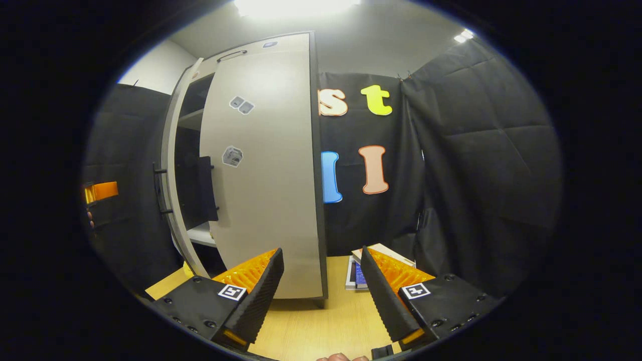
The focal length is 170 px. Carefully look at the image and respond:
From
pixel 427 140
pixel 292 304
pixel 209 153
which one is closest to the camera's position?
pixel 209 153

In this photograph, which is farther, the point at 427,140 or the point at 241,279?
the point at 427,140

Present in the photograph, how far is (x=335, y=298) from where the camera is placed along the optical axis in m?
0.46

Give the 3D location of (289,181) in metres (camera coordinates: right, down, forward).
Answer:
(-0.062, -0.007, 0.298)

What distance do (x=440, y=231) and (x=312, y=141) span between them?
85.5cm

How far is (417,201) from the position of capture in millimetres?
826

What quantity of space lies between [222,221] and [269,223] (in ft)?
0.35

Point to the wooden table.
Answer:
(321,326)

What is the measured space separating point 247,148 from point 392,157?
82.5 centimetres

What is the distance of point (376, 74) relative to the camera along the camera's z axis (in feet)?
2.81

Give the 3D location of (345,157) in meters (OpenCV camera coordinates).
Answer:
(0.133, -0.172, 0.872)

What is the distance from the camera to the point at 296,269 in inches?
13.15

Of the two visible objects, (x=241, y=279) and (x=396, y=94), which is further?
(x=396, y=94)

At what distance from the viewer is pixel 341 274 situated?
2.033ft

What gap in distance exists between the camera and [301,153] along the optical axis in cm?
29.4

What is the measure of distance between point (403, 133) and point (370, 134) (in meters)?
0.22

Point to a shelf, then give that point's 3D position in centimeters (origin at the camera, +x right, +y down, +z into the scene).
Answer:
(200,234), at (-38.8, 18.4, 38.1)

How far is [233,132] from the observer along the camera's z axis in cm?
26.3

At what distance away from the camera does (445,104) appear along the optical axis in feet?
1.88
